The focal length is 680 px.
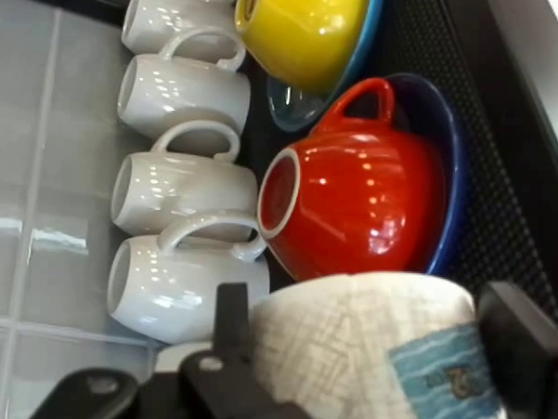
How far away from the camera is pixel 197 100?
595mm

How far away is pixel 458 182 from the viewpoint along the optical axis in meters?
0.288

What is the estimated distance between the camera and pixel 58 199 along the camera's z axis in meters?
0.571

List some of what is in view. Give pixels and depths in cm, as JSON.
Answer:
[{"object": "red cup", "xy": [362, 190], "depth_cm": 31.2}, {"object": "patterned cup", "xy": [362, 359], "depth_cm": 13.0}, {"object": "yellow cup", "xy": [310, 14], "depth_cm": 41.2}]

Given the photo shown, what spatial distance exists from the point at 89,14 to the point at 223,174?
0.994ft

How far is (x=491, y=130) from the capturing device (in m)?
0.306

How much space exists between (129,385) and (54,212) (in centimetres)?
47.6

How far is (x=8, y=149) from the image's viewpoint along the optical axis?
0.580 metres

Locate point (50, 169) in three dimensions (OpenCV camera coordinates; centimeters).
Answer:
(-19.9, -3.5, 58.5)

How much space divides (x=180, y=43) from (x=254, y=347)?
51.3cm

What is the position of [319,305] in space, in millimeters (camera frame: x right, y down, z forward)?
(8, 20, 139)

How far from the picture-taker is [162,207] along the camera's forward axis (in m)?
0.517

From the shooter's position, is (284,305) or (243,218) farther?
(243,218)

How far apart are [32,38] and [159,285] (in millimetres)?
345

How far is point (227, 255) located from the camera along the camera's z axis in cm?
50.0

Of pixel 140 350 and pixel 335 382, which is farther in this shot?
pixel 140 350

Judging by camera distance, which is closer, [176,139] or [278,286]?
[278,286]

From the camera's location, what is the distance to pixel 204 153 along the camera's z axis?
58.4 cm
